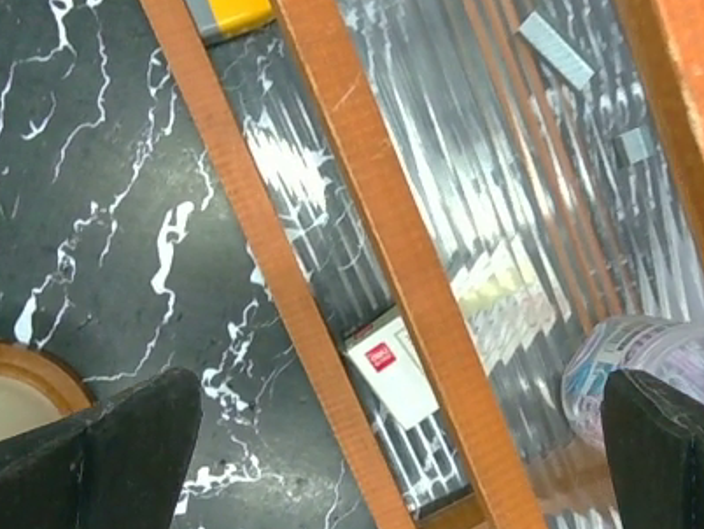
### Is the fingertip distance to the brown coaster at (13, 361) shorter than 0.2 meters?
no

